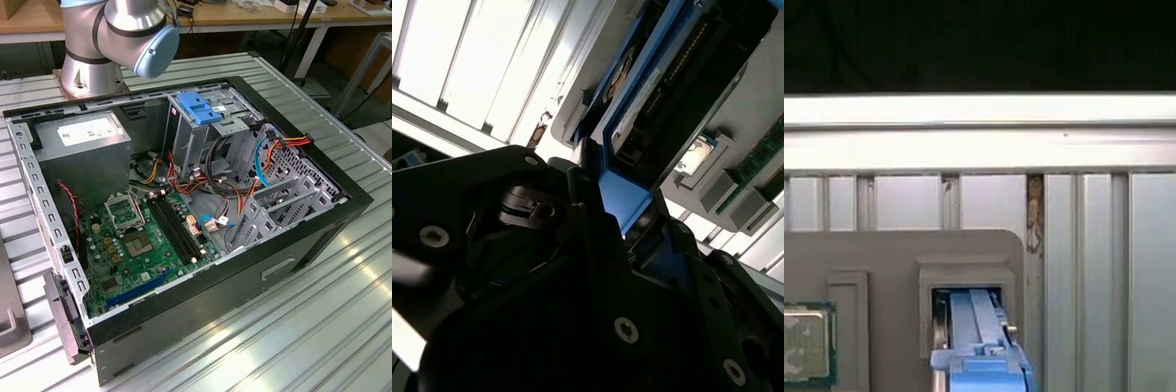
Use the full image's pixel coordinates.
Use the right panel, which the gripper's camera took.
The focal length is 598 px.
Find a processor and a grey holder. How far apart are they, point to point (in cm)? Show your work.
Processor: at (792, 347), depth ≈ 26.1 cm
Grey holder: at (885, 264), depth ≈ 27.3 cm
Difference in the image plane ≈ 5.3 cm
Depth difference = 27.3 - 26.1 = 1.2 cm
Straight-line distance = √(difference in the image plane² + depth difference²) = √(5.3² + 1.2²) = 5.4 cm
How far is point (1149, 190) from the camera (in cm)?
28.3
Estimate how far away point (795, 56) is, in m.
1.11
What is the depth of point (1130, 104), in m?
0.28
